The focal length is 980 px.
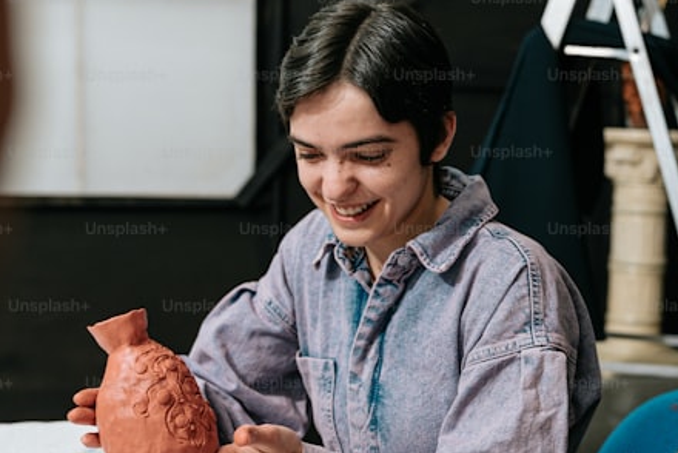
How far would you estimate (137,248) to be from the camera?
1.73m

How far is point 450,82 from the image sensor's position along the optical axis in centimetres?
100

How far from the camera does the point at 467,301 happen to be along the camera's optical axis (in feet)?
3.19

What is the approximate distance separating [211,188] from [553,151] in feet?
2.26

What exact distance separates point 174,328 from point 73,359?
24 centimetres

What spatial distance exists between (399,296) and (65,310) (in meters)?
0.61

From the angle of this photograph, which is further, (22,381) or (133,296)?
(133,296)

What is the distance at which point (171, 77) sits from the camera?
33.3 inches

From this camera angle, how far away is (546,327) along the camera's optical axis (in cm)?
92

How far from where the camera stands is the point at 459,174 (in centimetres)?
107

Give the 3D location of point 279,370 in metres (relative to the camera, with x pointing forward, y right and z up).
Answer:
(1.13, -0.06, -0.16)

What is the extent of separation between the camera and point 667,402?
1.03 metres

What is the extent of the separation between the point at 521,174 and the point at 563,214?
0.08 m

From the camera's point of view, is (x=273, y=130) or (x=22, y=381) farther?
(x=273, y=130)

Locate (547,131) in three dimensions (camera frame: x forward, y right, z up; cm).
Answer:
(126, 27, 12)

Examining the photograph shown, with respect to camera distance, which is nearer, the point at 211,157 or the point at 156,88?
the point at 156,88

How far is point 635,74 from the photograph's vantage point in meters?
1.16

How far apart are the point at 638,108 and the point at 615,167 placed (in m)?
0.11

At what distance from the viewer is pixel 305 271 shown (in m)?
1.12

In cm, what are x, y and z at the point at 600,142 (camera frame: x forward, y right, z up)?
(139, 38, 12)

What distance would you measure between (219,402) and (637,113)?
0.74m

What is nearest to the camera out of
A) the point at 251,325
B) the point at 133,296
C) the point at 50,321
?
the point at 251,325

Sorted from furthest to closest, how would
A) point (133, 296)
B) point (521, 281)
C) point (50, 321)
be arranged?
point (133, 296), point (50, 321), point (521, 281)
